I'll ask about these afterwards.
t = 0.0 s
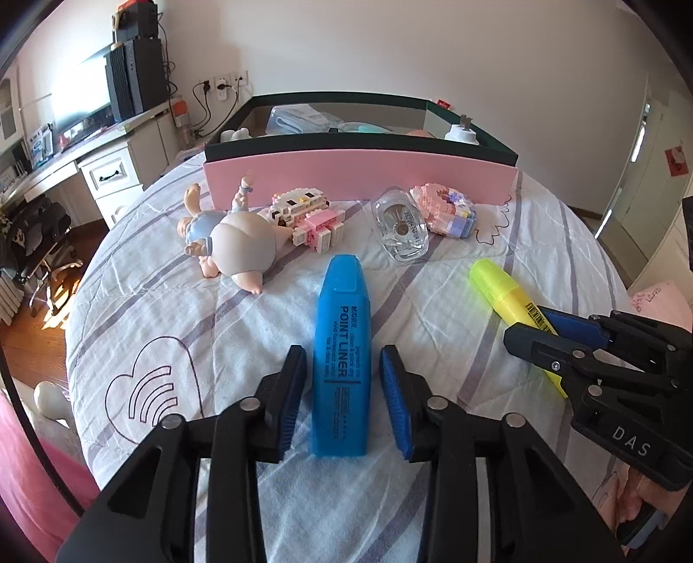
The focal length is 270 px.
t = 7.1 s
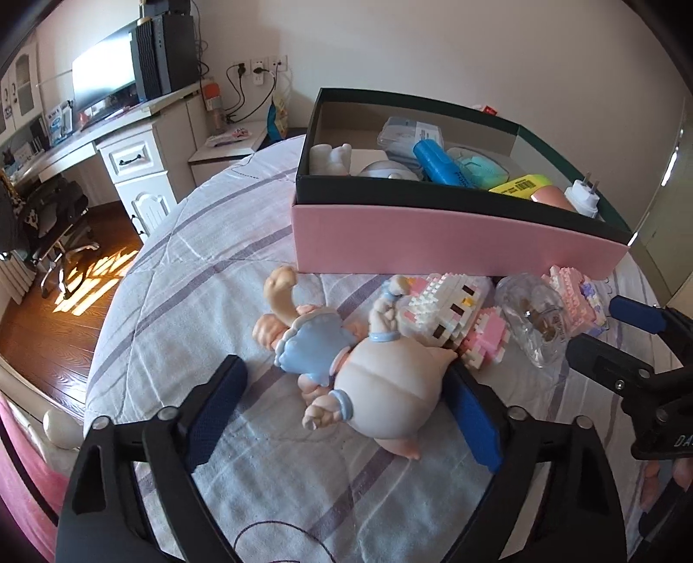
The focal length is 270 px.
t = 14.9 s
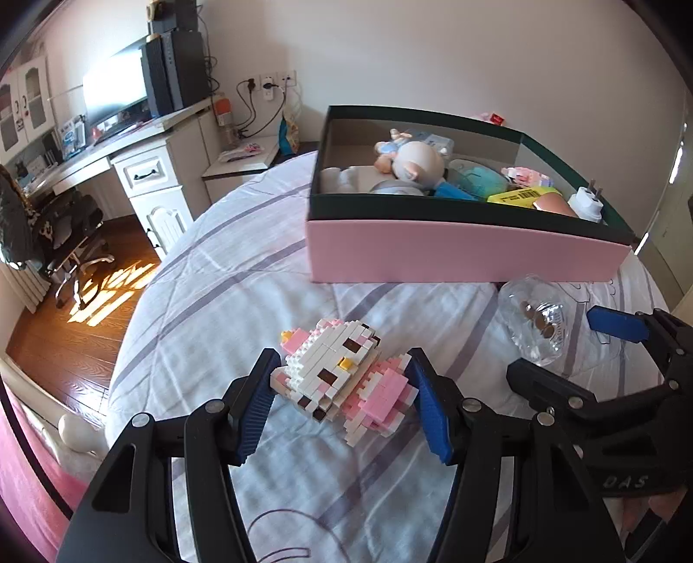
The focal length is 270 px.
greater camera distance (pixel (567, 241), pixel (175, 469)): Pixel (567, 241).
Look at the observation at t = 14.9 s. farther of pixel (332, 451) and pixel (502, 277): Pixel (502, 277).
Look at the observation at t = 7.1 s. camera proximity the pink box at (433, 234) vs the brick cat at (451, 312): The brick cat.
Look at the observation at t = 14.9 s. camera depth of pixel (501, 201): 175 mm.
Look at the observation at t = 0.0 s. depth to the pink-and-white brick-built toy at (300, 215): 161 mm.
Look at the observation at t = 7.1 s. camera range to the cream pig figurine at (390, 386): 76 mm.
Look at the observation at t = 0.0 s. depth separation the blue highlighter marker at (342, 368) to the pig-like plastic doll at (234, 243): 26 mm.
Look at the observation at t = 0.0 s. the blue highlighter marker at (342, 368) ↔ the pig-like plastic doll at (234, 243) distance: 83 mm.
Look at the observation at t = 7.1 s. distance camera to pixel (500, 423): 62 mm.
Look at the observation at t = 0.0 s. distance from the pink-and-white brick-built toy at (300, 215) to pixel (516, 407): 164 mm.
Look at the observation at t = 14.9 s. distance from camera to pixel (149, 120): 753 mm.
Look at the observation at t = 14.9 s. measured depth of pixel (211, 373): 116 mm.
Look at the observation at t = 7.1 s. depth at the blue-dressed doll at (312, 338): 95 mm.
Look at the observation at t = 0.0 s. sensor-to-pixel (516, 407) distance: 100 mm.
